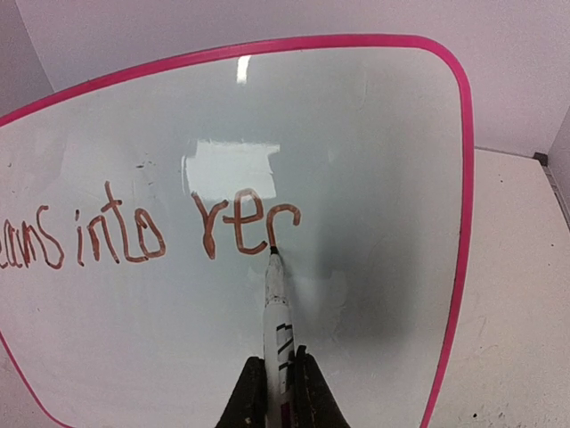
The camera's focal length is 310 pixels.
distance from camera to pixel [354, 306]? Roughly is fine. ~14 centimetres
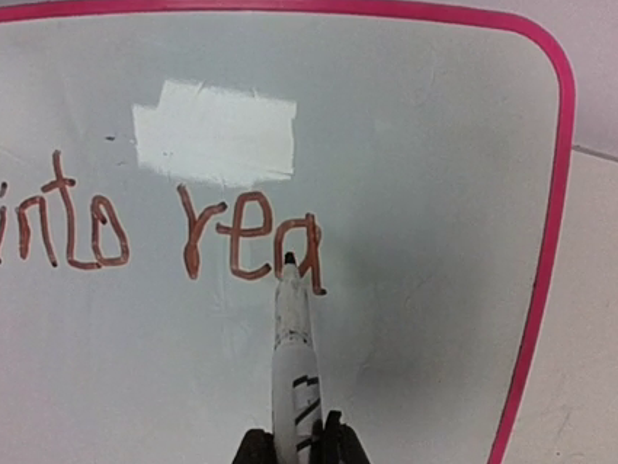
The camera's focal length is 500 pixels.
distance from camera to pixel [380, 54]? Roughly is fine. ~15 centimetres
